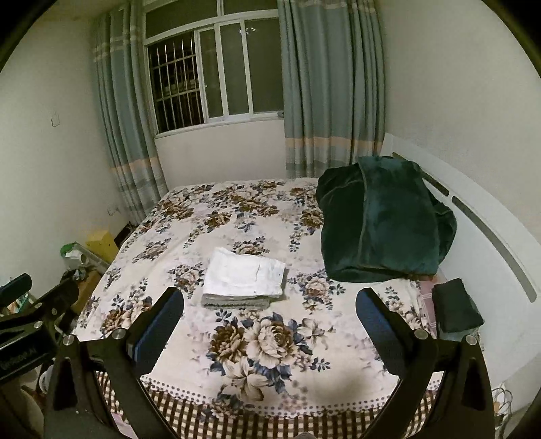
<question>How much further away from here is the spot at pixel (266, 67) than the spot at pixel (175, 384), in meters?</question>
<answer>0.88</answer>
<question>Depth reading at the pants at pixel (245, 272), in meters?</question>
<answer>0.75</answer>
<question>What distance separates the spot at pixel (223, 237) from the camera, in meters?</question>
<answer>1.06</answer>
